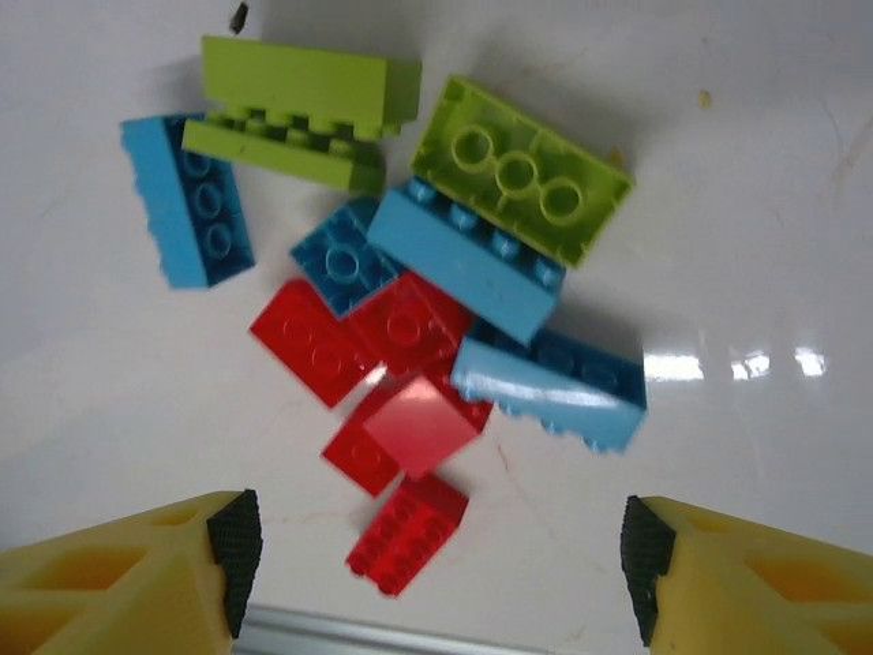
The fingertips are 12.0 cm off the table.
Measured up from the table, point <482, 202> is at 2.2 cm.
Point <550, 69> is 0.0 cm above the table.
